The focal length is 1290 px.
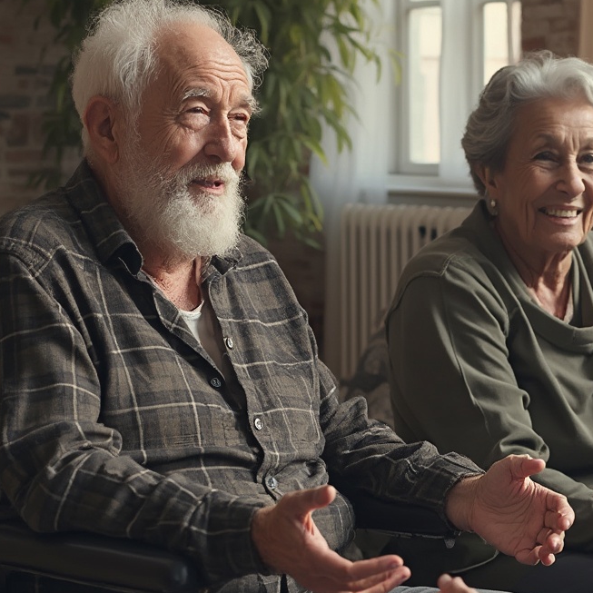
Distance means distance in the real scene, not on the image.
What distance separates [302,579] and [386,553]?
824 millimetres

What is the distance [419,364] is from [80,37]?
351cm

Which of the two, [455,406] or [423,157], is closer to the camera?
[455,406]

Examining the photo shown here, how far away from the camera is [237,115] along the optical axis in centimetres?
220

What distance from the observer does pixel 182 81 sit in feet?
6.90

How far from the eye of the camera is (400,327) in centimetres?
242

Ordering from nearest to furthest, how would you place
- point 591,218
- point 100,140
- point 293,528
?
point 293,528 → point 100,140 → point 591,218

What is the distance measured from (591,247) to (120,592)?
4.56ft

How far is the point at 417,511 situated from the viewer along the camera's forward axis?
6.62ft

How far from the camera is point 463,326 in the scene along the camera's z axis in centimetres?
235

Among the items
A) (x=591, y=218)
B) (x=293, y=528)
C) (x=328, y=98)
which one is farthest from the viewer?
(x=328, y=98)

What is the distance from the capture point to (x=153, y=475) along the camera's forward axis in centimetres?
170

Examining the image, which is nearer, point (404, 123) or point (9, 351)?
point (9, 351)

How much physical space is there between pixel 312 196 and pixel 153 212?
354 cm

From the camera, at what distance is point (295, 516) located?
1.56 metres

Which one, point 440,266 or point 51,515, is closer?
point 51,515

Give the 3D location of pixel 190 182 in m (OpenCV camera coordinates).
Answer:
(-0.17, -0.19, 2.11)

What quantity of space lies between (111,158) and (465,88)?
12.0 feet

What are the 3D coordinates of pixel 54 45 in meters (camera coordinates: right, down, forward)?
(-1.18, -1.22, 6.36)

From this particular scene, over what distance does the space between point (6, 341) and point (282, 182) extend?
13.2 ft

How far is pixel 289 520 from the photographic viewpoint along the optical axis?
157 cm

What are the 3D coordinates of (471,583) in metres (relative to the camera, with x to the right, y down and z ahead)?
(0.30, 0.50, 2.21)

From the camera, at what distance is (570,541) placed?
223 cm
